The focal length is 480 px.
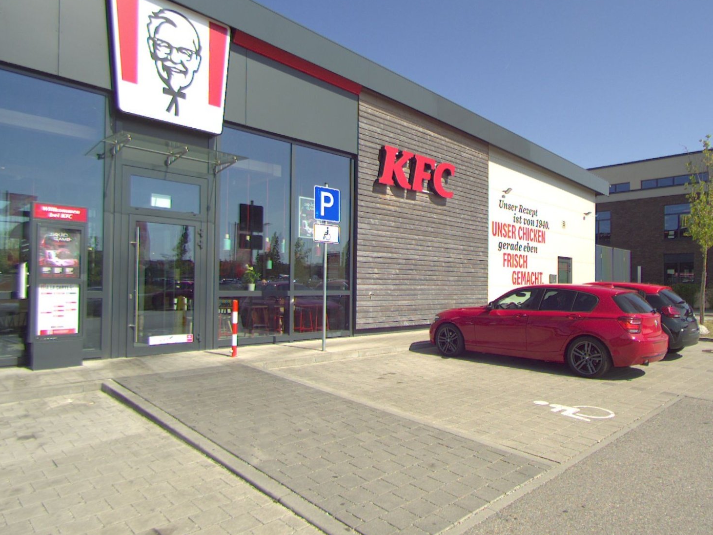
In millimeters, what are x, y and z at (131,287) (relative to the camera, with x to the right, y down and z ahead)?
(-3630, 314, 8143)

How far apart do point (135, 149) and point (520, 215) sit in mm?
12430

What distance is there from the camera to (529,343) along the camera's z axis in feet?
26.0

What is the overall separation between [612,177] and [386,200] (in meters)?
28.4

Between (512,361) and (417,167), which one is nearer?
(512,361)

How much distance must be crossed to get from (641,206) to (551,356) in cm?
2629

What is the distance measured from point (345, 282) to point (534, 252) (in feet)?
29.6

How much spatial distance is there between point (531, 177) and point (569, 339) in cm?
1090

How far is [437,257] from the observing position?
1327 centimetres

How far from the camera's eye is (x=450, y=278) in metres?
13.6

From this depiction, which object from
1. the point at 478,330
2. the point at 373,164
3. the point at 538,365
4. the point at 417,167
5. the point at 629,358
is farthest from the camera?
the point at 417,167

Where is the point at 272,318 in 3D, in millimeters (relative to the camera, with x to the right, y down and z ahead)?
(-2383, 1434, 14073)

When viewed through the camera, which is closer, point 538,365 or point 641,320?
point 641,320

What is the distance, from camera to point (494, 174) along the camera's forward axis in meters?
15.3

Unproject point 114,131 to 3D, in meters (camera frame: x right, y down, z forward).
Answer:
(-3.66, -1.99, 7.70)

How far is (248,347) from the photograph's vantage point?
8710mm

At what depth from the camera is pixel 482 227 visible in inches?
576

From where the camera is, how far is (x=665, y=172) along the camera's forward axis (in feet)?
101

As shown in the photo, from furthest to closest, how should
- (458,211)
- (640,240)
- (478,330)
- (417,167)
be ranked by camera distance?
(640,240) > (458,211) > (417,167) > (478,330)

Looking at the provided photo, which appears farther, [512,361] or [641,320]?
[512,361]

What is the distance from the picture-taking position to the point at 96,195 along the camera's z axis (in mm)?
7898

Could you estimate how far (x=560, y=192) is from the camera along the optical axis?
18.5m

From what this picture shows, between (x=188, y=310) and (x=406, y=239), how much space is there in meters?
5.76
